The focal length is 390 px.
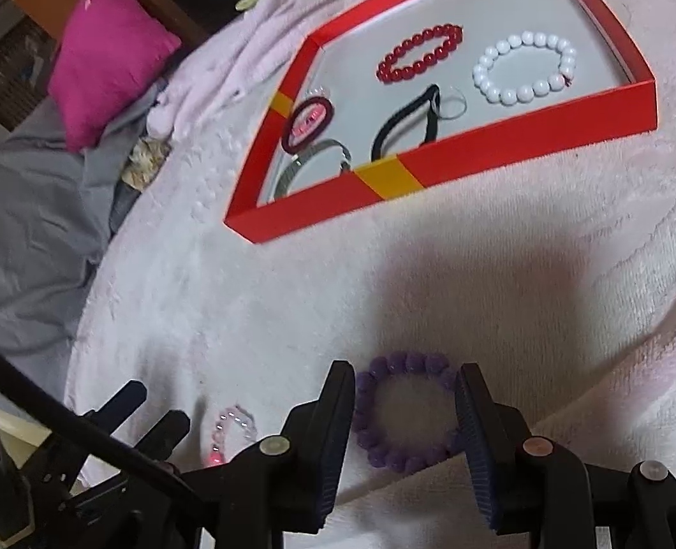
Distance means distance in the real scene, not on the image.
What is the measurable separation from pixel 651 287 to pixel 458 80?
0.176 meters

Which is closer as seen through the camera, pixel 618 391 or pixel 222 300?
pixel 618 391

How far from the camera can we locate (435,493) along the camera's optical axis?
0.122 m

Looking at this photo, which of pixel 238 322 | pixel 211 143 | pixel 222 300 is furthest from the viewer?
pixel 211 143

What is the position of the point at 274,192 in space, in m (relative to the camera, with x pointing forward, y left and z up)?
(0.277, 0.047, 0.059)

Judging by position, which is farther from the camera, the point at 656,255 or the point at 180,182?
the point at 180,182

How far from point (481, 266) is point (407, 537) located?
11.8cm

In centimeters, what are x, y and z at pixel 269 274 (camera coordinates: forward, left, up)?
(26.0, 4.6, 0.0)

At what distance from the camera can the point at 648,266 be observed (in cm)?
11.1

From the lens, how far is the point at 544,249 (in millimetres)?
143

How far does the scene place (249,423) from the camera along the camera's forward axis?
0.213 meters

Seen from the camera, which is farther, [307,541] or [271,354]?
[271,354]

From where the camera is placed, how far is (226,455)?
215 mm

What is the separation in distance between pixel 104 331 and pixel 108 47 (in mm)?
664

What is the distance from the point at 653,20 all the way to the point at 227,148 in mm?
426

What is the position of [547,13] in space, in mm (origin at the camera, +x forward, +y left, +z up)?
(199, -138, 184)

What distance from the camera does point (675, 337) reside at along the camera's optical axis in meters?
0.090

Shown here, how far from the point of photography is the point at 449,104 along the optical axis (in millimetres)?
215

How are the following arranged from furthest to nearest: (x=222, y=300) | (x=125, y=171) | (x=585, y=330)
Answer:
(x=125, y=171), (x=222, y=300), (x=585, y=330)

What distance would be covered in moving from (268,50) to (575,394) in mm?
609

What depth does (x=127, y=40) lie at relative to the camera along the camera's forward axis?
2.230ft

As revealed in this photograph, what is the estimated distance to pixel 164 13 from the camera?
0.764 meters

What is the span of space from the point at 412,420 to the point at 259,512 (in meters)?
0.100
